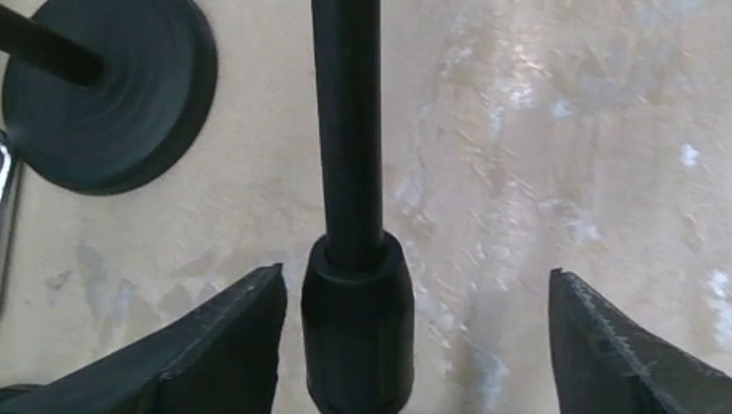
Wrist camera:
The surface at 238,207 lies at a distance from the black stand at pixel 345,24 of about 21.7 centimeters.
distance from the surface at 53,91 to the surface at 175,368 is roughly 28.1 centimeters
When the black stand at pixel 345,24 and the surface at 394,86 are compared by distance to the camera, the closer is the black stand at pixel 345,24.
